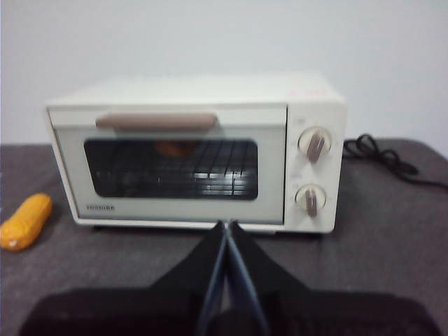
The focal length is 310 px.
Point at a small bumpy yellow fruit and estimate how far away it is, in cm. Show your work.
Pixel: (19, 231)
Opposite edges: (15, 212), (38, 234)
Apparent size = sqrt((38 - 15)^2 + (234 - 212)^2) = 32 px
Actual size: about 4.8 cm
Distance from the camera = focal length * actual size / apparent size = 310 * 4.8 / 32 = 46.5 cm
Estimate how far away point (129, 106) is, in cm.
36.9
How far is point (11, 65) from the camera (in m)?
0.768
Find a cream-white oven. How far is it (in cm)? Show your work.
Pixel: (150, 143)
Opposite edges: (53, 148), (341, 153)
Apparent size = sqrt((341 - 53)^2 + (153 - 148)^2) = 288 px
Actual size: about 35.7 cm
Distance from the camera = focal length * actual size / apparent size = 310 * 35.7 / 288 = 38.4 cm
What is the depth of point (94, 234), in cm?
46.7
